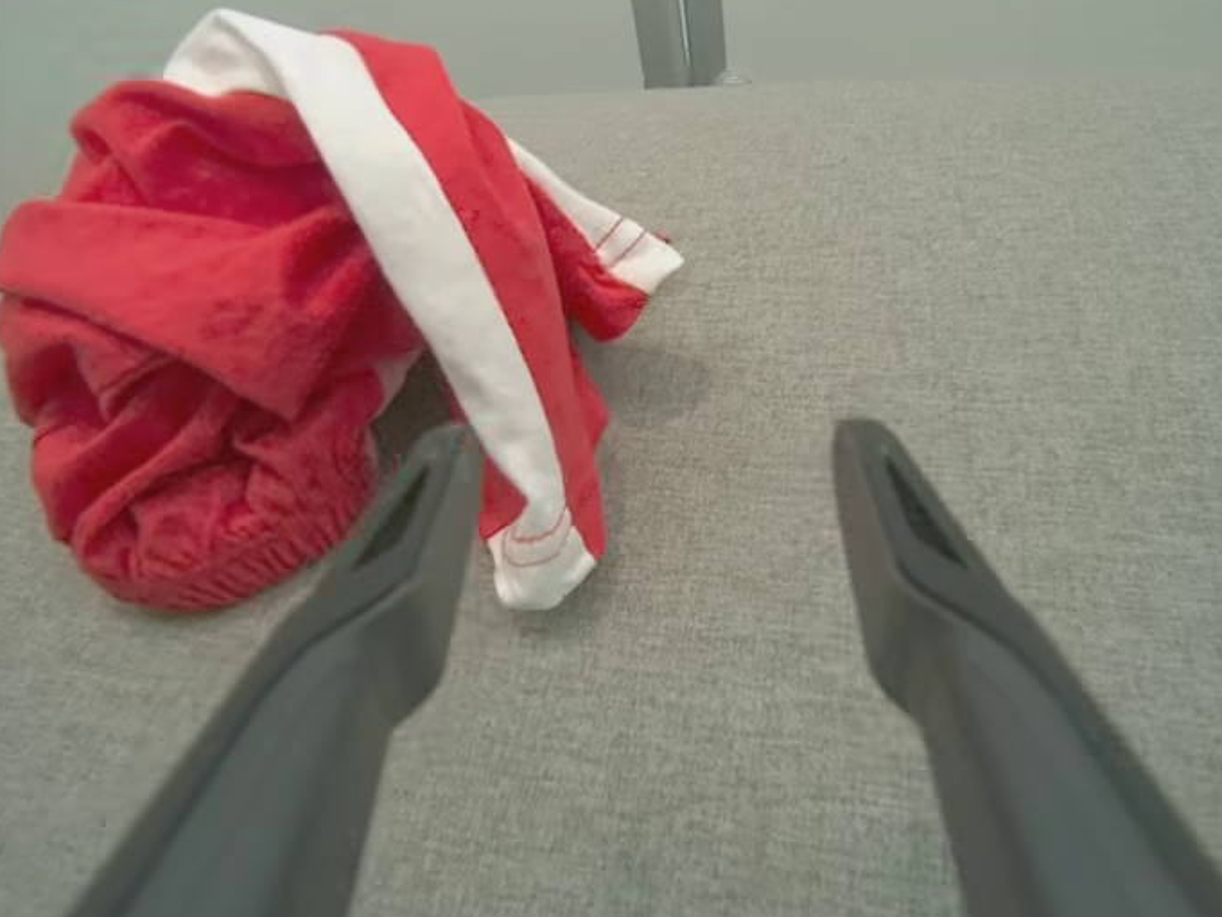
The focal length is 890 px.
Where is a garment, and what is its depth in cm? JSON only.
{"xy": [194, 329], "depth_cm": 17.2}
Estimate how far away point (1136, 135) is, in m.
0.307
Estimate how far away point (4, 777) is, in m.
0.184
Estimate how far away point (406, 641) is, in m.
0.082
